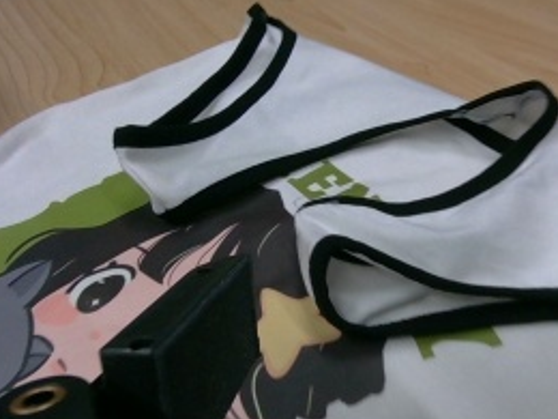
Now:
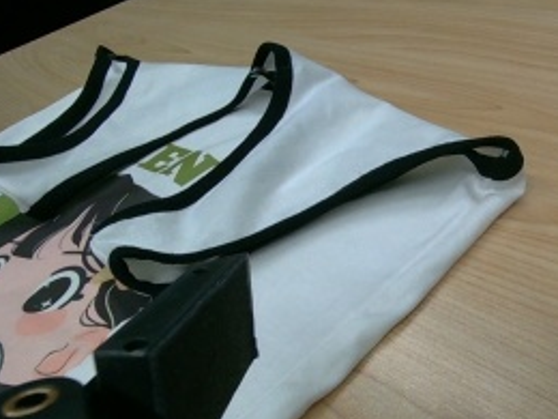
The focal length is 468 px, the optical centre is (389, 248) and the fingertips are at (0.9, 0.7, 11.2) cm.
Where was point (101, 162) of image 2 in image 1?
[254, 166]
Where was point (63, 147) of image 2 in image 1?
[209, 131]
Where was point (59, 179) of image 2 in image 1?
[204, 181]
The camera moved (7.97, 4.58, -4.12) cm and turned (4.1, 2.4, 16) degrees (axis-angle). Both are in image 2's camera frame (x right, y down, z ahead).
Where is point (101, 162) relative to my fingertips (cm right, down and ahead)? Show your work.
In image 1: (254, 166)
Lens distortion: small
Without the rotation = (254, 166) rotated by (-4.1, -2.4, -16) degrees = (221, 242)
Parallax in x = 221 - 101 = 120 px
Pixels from centre = 221 - 389 = -168 px
Depth = (focal length * move right - pixels from centre * move ahead) / parallax = (468 * 7.97 - (-168) * (-4.12)) / 120 = (3729.96 - 692.16) / 120 = 3037.8 / 120 = 25.3 cm
Right of the camera = (x - centre x) * depth / focal length = (101 - 389) * 25.3 / 468 = -15.6 cm
Down from the camera = (y - centre y) * depth / focal length = (162 - 248) * 25.3 / 468 = -4.6 cm
From the fingertips = (right, down, depth) - fingertips = (-15.6, -4.6, 25.3) - (0.9, 0.7, 11.2) = (-16.5, -5.3, 14.1) cm
Between the fingers? no
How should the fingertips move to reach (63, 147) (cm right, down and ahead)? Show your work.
In image 1: (209, 131)
Lens distortion: small
Without the rotation = (209, 131) rotated by (-4.1, -2.4, -16) degrees = (168, 221)
Parallax in x = 168 - 63 = 105 px
Pixels from centre = 168 - 389 = -221 px
Depth = (focal length * move right - pixels from centre * move ahead) / parallax = (468 * 7.97 - (-221) * (-4.12)) / 105 = (3729.96 - 910.52) / 105 = 2819.44 / 105 = 26.9 cm
Right of the camera ~ -19.0 cm
Down from the camera ~ -5.9 cm
From the fingertips = (right, down, depth) - fingertips = (-19.0, -5.9, 26.9) - (0.9, 0.7, 11.2) = (-19.9, -6.6, 15.7) cm
Between the fingers? no
